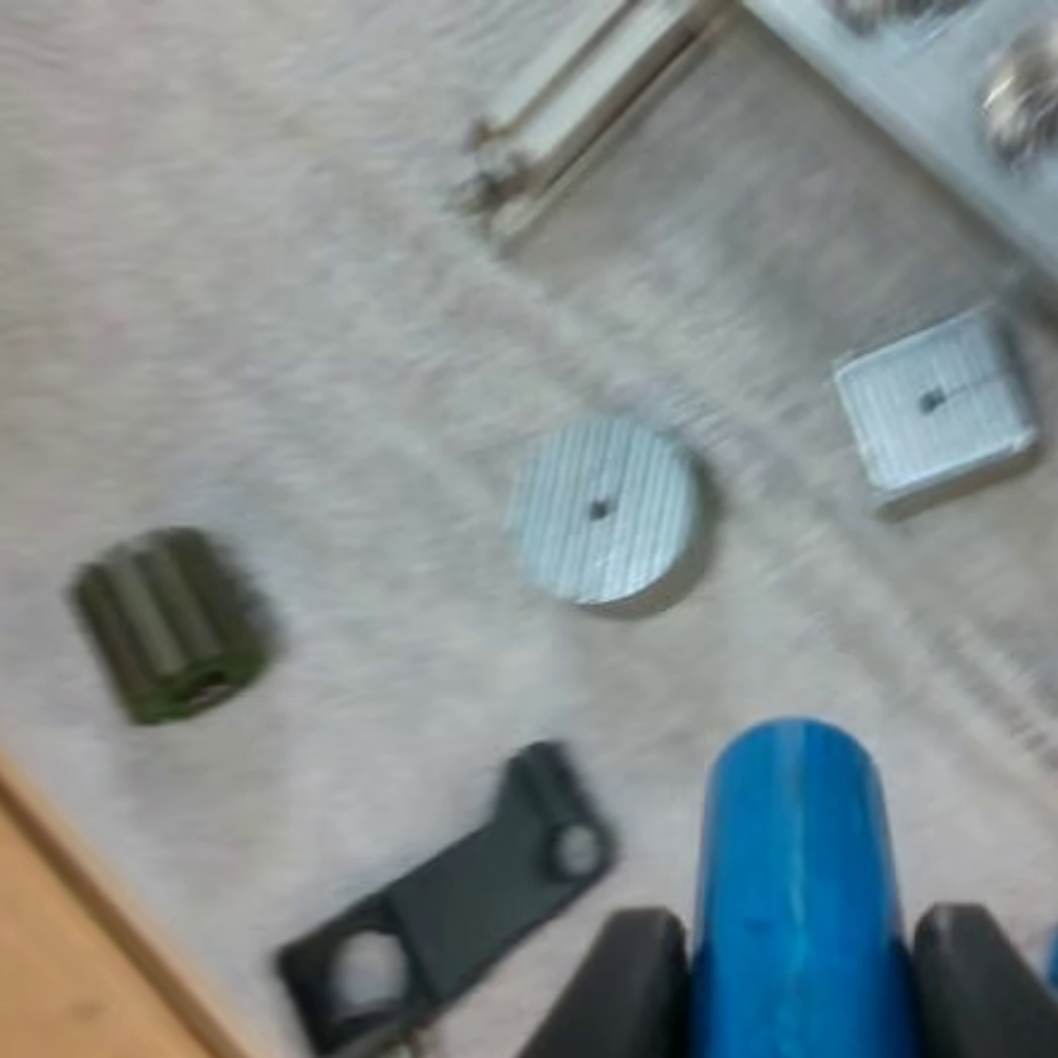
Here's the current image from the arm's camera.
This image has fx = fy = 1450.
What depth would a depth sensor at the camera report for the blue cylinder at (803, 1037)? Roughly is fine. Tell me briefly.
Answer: Maybe 9 cm.
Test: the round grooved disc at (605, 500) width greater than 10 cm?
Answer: No.
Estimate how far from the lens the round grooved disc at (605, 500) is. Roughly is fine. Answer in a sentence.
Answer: Its depth is about 37 cm.
